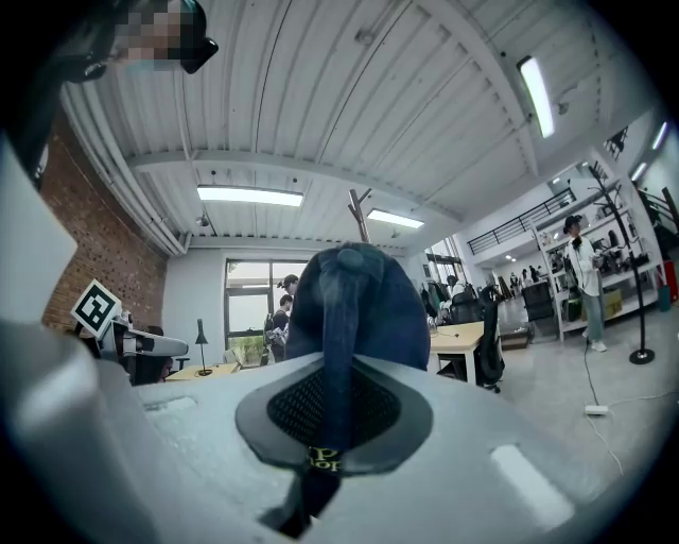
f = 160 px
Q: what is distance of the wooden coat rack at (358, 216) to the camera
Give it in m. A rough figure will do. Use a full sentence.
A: From where the picture was taken, the wooden coat rack at (358, 216) is about 0.66 meters away.
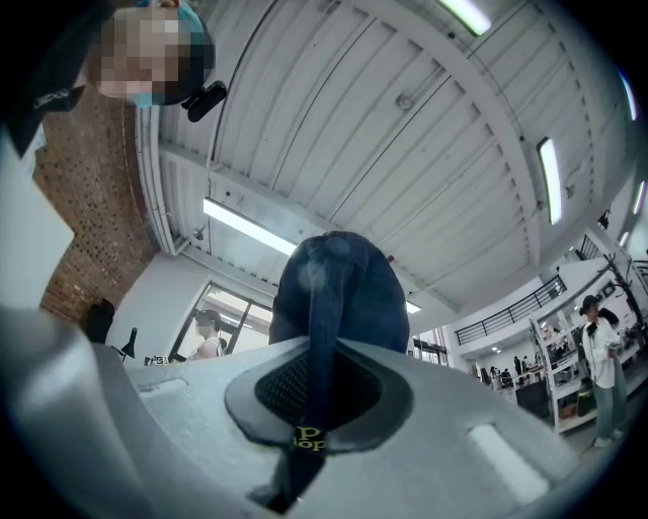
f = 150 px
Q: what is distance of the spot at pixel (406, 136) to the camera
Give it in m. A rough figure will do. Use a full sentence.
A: From where the picture was taken, the spot at pixel (406, 136) is about 0.98 meters away.
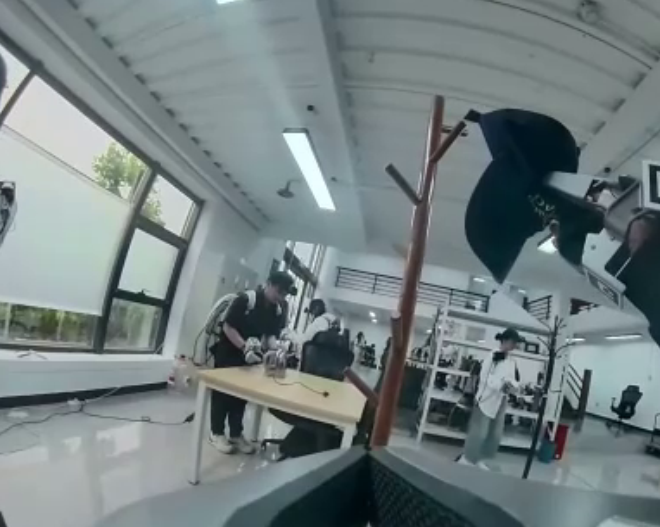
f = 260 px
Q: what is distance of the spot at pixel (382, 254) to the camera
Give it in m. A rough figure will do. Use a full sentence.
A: From where the picture was taken, the spot at pixel (382, 254) is about 4.20 meters away.
